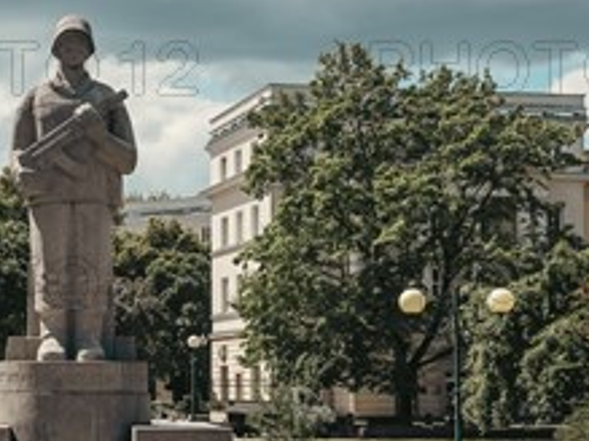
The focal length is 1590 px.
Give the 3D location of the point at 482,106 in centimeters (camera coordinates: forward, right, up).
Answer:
(5577, 641, 395)

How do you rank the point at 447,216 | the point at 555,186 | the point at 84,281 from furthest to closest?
the point at 555,186 > the point at 447,216 > the point at 84,281

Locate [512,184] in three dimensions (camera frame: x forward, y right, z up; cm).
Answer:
(5504, 728, 125)

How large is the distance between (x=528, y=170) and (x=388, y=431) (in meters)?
10.3

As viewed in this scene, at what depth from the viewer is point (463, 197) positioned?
181ft

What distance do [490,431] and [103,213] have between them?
35.2 metres

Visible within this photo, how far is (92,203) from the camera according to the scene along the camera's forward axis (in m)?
20.8

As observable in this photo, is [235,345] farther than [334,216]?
Yes

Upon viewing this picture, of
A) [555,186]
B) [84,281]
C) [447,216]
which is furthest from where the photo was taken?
[555,186]

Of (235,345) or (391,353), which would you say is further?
(235,345)

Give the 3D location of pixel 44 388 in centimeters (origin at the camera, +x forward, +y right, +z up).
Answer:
(1989, -313, -212)

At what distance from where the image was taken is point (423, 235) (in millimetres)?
54937

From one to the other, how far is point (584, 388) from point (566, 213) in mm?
34102

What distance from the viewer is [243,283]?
5702 cm

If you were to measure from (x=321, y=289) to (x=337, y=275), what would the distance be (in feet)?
7.19

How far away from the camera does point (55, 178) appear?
2066 cm

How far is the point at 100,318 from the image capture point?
20.8m

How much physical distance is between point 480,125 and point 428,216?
11.5 ft

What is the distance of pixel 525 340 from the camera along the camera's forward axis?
151ft

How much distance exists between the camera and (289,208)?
183 ft

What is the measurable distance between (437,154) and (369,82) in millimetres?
3956

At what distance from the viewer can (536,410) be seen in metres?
44.0
